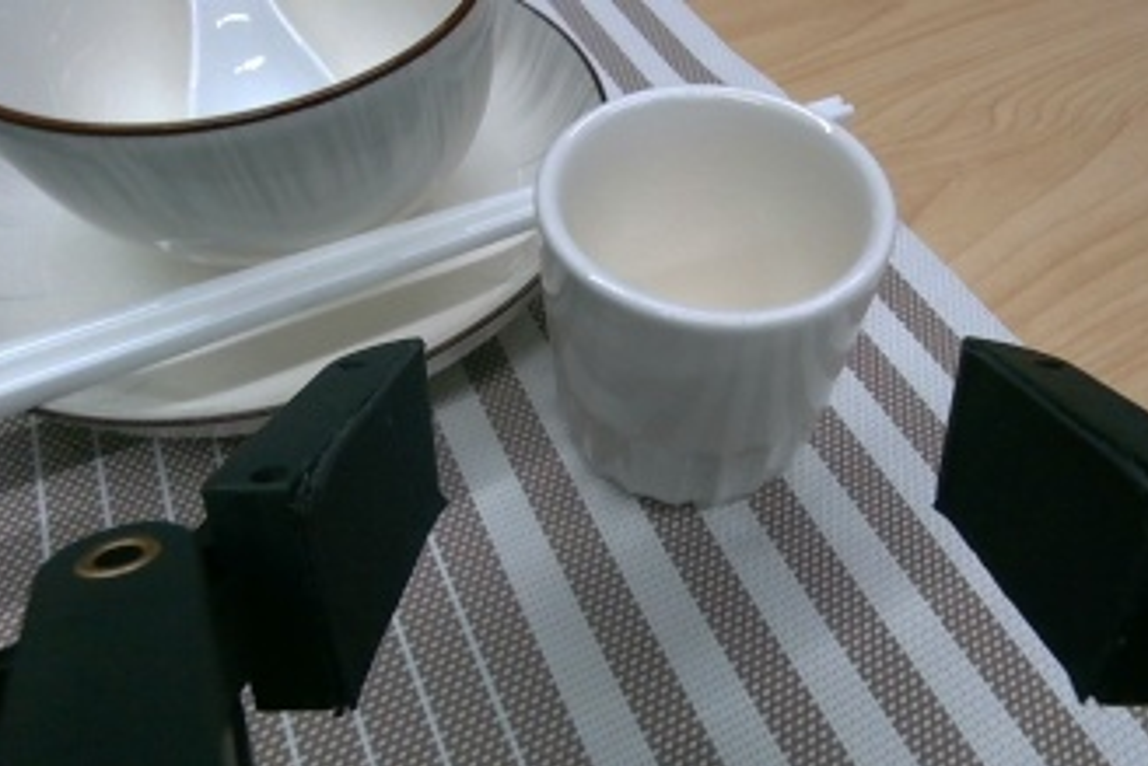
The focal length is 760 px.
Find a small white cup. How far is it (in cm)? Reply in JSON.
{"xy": [719, 204], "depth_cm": 16.5}
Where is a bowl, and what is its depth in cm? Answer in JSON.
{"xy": [229, 166], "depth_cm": 13.9}
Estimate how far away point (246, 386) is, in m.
0.180
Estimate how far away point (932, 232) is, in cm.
23.2
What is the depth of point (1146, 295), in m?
0.221
